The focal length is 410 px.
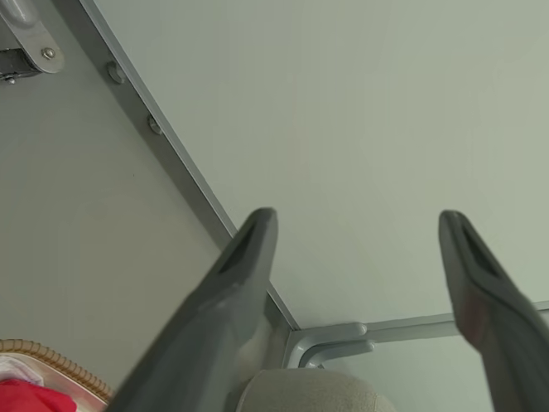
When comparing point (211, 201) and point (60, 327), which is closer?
point (60, 327)

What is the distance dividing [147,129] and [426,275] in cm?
60.0

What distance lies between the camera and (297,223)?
769mm

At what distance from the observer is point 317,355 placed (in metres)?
0.999

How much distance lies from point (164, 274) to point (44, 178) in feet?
0.816

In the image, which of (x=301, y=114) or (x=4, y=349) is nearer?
(x=4, y=349)

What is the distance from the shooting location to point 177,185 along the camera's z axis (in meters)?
0.818

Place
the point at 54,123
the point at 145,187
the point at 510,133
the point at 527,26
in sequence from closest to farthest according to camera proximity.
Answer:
the point at 527,26 → the point at 510,133 → the point at 54,123 → the point at 145,187

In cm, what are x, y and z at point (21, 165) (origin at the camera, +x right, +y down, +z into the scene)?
(-31.7, -5.2, 56.3)

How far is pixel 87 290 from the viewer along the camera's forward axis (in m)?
0.606

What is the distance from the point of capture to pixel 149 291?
70.6 centimetres

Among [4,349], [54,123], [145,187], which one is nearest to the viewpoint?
[4,349]

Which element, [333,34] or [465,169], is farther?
[465,169]

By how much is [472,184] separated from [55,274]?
24.53 inches

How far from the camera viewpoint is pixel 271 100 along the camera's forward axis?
62.6cm

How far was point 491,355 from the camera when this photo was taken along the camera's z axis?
0.215 feet

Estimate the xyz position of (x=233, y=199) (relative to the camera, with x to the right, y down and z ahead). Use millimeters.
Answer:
(-72, -14, 771)

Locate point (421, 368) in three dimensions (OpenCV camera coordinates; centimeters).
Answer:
(36.9, 40.8, 96.5)

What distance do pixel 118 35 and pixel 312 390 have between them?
1.999ft

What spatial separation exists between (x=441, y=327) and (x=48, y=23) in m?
0.915

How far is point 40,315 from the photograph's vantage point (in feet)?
1.784

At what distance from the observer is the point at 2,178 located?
53.9cm

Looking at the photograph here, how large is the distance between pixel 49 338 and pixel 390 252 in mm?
550
